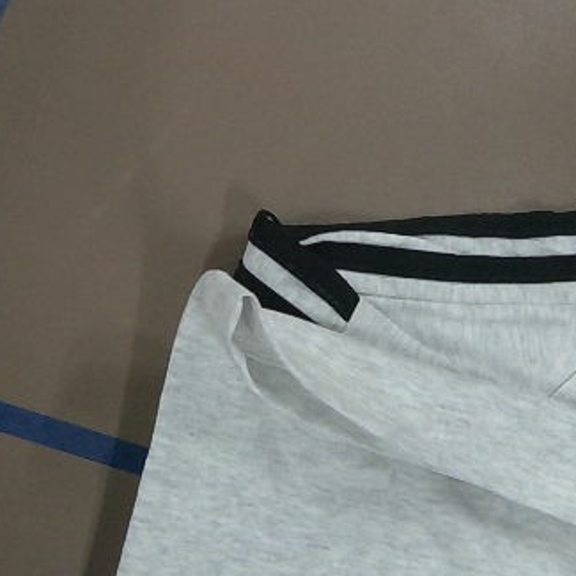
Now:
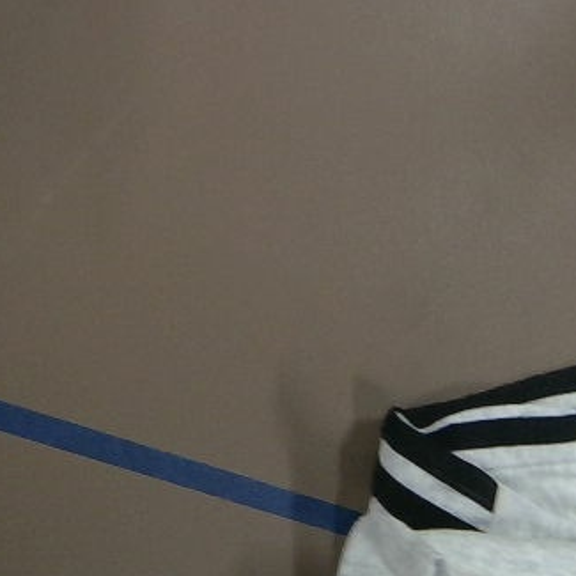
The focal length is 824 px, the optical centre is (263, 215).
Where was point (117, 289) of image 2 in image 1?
[169, 303]
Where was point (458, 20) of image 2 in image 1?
[508, 28]
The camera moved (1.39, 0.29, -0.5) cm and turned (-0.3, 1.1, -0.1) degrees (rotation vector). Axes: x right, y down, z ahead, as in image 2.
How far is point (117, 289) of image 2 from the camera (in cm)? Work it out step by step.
Same point in image 1: (169, 303)
Lens distortion: small
Corrected for the turn = (169, 303) rotated by (0.3, -1.1, 0.1) degrees = (153, 299)
Disparity in x = 153 - 117 = 36 px
Pixels from centre = 153 - 263 = -110 px
Depth = (focal length * move right - pixels from centre * move ahead) / disparity = (824 * 1.39 - (-110) * (-0.5)) / 36 = (1145.36 - 55) / 36 = 1090.36 / 36 = 30.3 cm
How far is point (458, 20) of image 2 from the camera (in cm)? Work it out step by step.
Same point in image 1: (508, 28)
Lens distortion: small
Corrected for the turn = (508, 28) rotated by (0.3, -1.1, 0.1) degrees = (491, 25)
Disparity in x = 491 - 458 = 33 px
Pixels from centre = 491 - 263 = 228 px
Depth = (focal length * move right - pixels from centre * move ahead) / disparity = (824 * 1.39 - 228 * (-0.5)) / 33 = (1145.36 - (-114)) / 33 = 1259.36 / 33 = 38.2 cm
